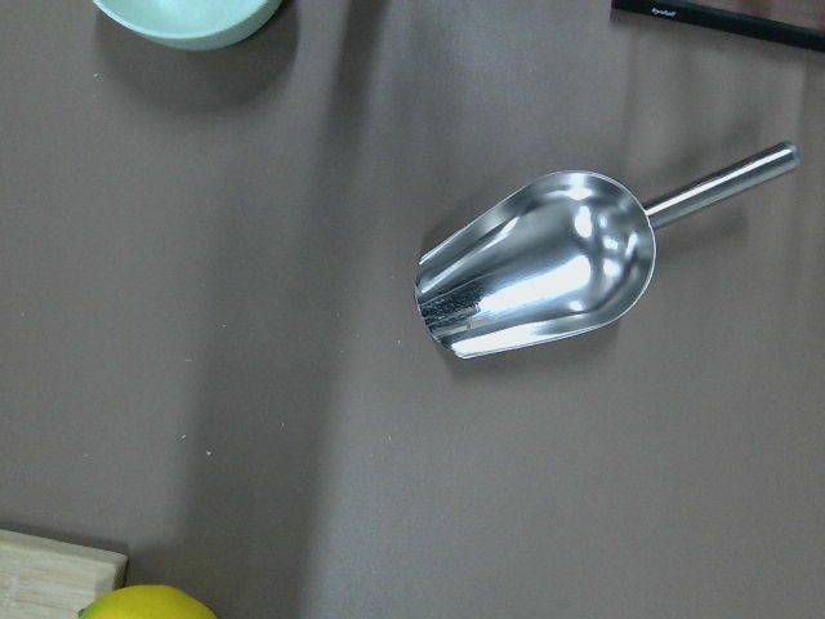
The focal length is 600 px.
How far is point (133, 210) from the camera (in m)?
0.395
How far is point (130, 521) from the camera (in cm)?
38.7
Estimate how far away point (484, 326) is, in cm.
37.6
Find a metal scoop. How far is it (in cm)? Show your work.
Pixel: (557, 261)
Endpoints: (593, 173), (628, 310)
Apparent size = sqrt((628 - 593)^2 + (310 - 173)^2) = 141 px
Physical size: about 8.5 cm
Depth = focal length * physical size / apparent size = 600 * 8.5 / 141 = 36.2 cm
